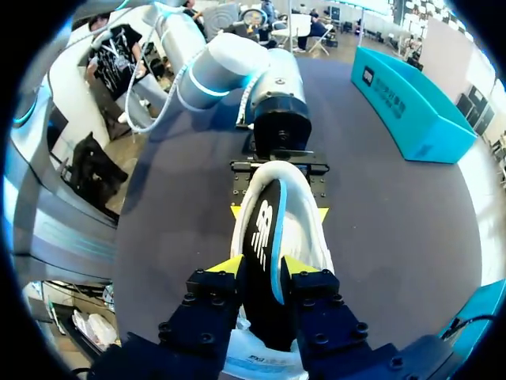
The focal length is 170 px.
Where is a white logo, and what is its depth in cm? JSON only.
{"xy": [258, 241], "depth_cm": 13.2}
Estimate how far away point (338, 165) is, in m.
0.271
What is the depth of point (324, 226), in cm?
22.8
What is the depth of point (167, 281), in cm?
20.8
